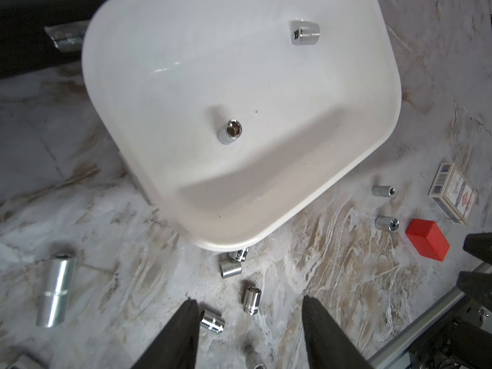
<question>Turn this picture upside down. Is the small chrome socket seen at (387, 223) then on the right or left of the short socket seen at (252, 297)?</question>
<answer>left</answer>
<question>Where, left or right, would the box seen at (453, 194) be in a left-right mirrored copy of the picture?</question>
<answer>left</answer>
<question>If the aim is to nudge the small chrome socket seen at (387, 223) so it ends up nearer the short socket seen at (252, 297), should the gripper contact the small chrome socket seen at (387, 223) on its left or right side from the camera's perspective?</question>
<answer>right</answer>
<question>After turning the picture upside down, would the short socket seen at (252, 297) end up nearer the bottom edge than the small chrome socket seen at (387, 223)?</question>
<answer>no</answer>
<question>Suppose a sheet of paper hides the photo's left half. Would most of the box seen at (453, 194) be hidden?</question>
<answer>no</answer>
